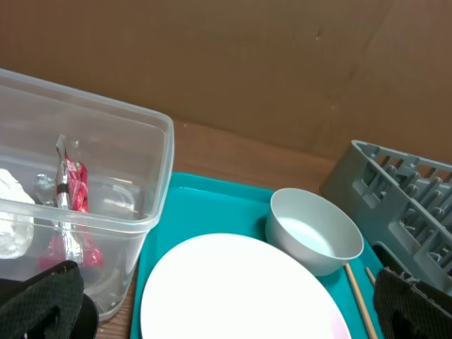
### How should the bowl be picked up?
Grip it gently by the rim and keep it level while lifting.

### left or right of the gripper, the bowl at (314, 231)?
right

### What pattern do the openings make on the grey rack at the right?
The rack has rows of slots separated by bars, making a grid-like pattern.

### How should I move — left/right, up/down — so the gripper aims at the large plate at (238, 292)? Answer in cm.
0.9 to the right, 16.0 down

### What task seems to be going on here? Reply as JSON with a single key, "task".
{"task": "sorting or putting away dishes"}

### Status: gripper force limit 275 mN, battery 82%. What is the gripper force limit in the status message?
275 mN

